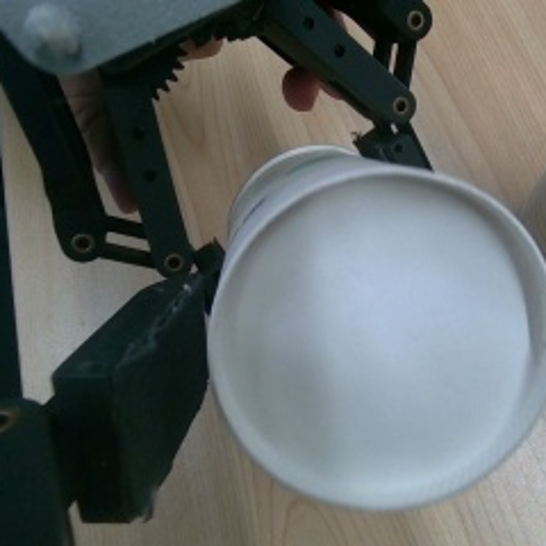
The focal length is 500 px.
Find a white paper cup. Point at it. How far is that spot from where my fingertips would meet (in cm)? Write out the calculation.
Where the fingertips would meet: pixel (383, 310), depth ~ 11.2 cm
White paper cup: pixel (383, 324), depth ~ 9.0 cm
Forward = object depth - fingertip depth = 9.0 - 11.2 = -2.2 cm
Right of the fingertips ~ -0.2 cm
Down from the fingertips ~ 0.1 cm
Total distance = sqrt(forward**2 + right**2 + down**2) = sqrt((-2.2)**2 + (-0.2)**2 + 0.1**2) = 2.2 cm
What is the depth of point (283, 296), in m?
0.088
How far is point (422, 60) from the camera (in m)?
0.264
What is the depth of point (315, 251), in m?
0.076
